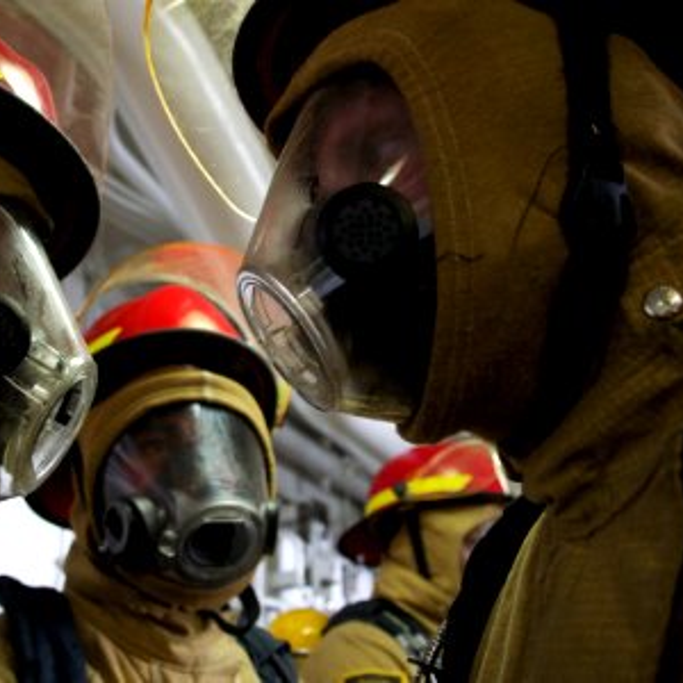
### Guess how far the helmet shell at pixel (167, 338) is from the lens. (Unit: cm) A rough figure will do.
It's about 142 cm away.

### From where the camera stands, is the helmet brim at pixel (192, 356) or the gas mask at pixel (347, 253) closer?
That would be the gas mask.

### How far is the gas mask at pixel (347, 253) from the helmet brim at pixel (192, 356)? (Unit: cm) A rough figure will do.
Best guess: 55 cm.

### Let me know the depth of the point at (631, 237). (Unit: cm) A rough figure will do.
Depth: 85 cm.

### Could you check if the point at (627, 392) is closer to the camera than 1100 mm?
Yes.

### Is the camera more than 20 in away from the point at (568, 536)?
Yes.

